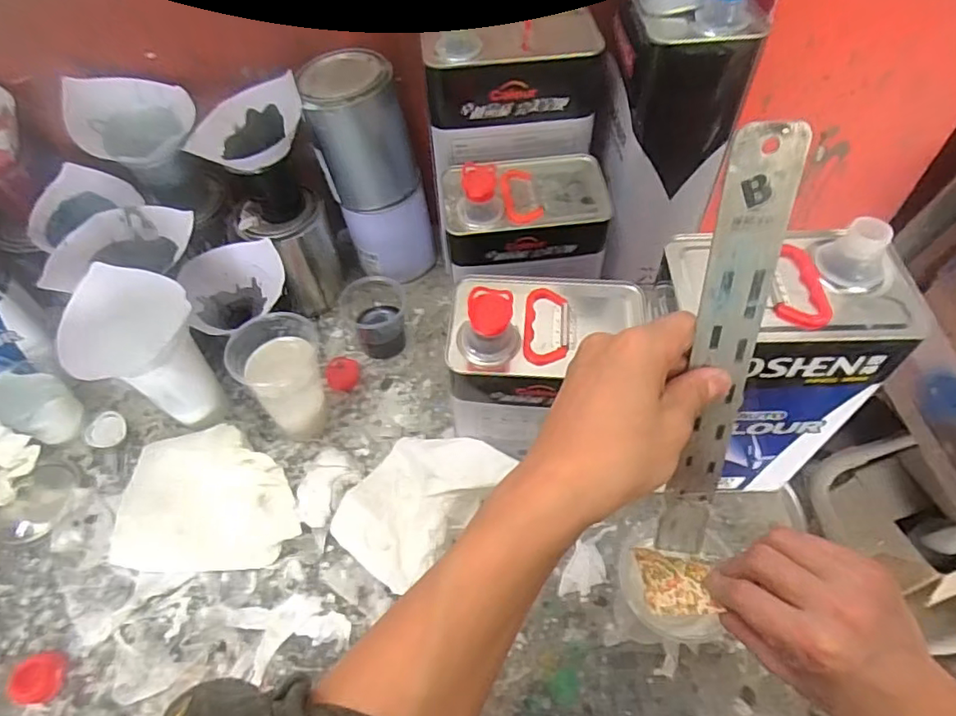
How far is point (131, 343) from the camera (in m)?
0.542
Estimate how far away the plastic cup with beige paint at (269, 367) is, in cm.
60.1
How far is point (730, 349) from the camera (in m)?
0.318
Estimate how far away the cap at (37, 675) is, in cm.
51.6
